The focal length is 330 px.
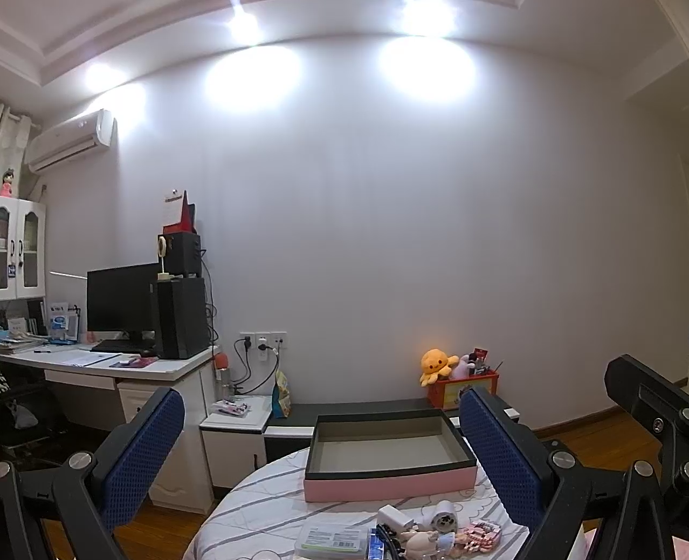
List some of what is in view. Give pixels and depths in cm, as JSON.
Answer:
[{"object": "black monitor", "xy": [122, 300], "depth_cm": 146.7}, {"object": "grey-striped white cloth", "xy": [240, 526], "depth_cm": 35.3}]

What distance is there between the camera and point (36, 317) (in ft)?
5.191

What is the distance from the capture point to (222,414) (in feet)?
4.485

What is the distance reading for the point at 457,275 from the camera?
1.629m

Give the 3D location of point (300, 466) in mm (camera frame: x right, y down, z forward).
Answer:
(-77, 342, 539)

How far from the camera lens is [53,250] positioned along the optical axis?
164.7 centimetres

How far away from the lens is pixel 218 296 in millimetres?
1628

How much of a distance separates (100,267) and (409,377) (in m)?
1.923

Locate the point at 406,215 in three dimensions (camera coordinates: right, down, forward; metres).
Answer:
(0.312, -0.323, 1.632)

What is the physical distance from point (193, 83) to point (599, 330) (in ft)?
9.739

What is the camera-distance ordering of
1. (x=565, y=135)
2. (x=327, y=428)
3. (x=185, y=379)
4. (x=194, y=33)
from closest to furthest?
(x=327, y=428), (x=185, y=379), (x=194, y=33), (x=565, y=135)

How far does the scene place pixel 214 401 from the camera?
4.754 ft

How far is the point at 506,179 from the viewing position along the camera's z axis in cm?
163.9

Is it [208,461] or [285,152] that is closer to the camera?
[208,461]

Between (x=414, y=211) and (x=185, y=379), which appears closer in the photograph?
(x=185, y=379)

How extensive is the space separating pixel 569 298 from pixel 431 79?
1.501 metres

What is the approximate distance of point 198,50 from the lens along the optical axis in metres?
1.579

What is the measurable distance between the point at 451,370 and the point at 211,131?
5.857 feet
